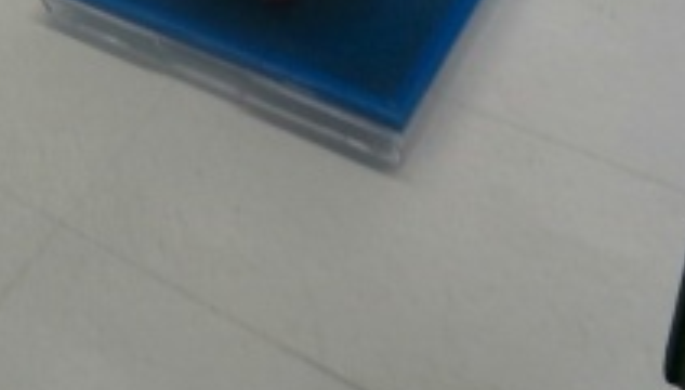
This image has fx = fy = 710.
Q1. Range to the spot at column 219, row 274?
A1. 19.1 cm.

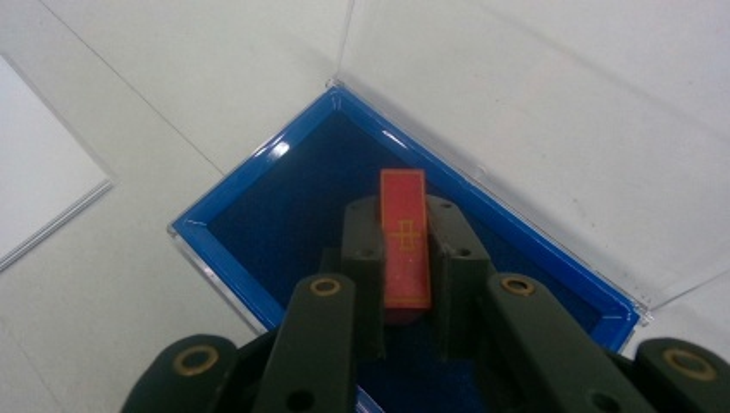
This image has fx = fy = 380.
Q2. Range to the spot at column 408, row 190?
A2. 9.5 cm.

